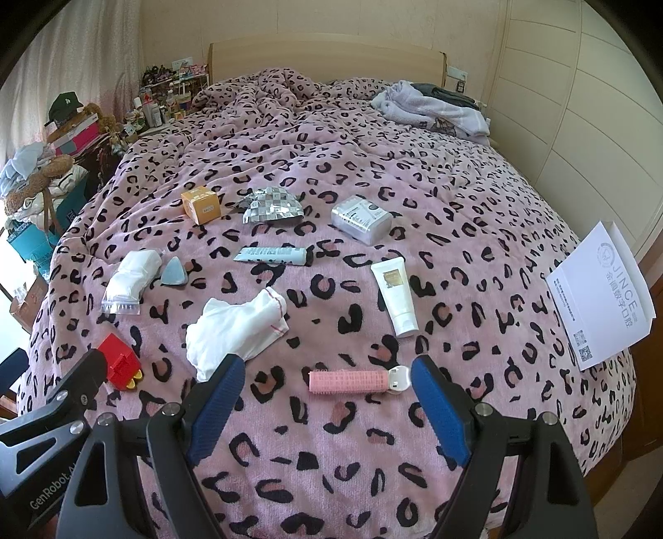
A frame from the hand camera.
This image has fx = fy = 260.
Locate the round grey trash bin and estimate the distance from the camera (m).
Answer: Not found.
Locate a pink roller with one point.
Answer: column 350, row 381
